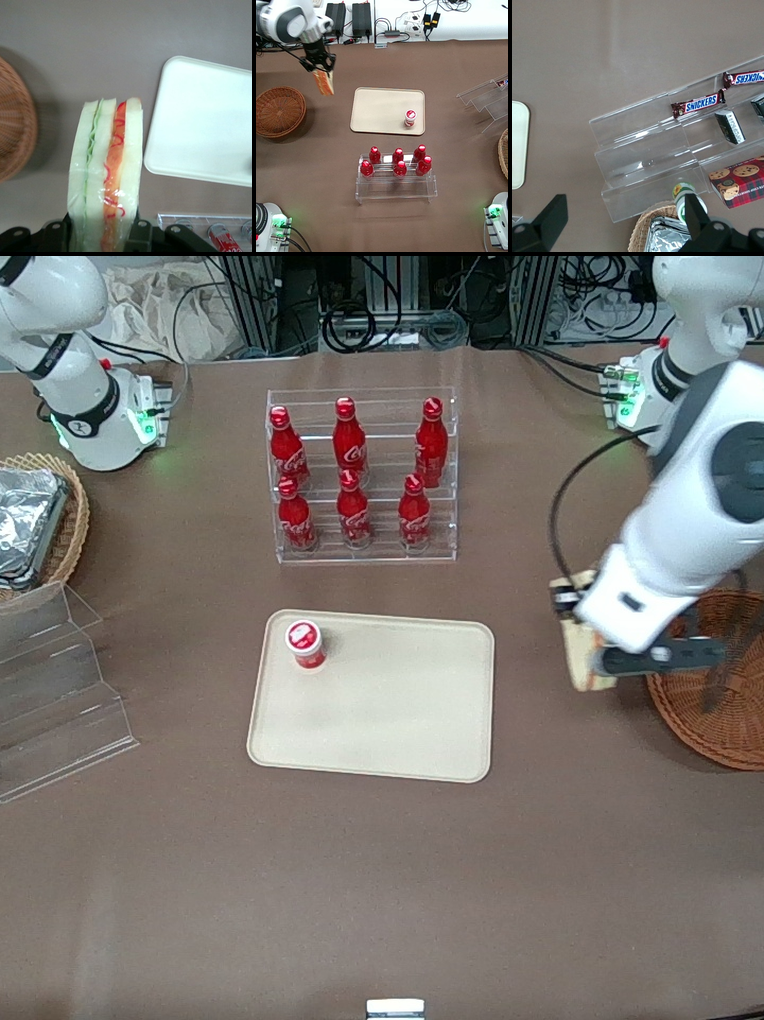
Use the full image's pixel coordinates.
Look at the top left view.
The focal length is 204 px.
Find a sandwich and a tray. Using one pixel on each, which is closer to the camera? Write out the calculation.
Sandwich: pixel (105, 173), depth ≈ 13.5 cm
Tray: pixel (216, 126), depth ≈ 46.2 cm
Compare the depths: 13.5 < 46.2
Closer: sandwich
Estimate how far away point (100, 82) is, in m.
0.42
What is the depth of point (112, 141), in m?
0.15
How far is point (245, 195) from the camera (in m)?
0.51
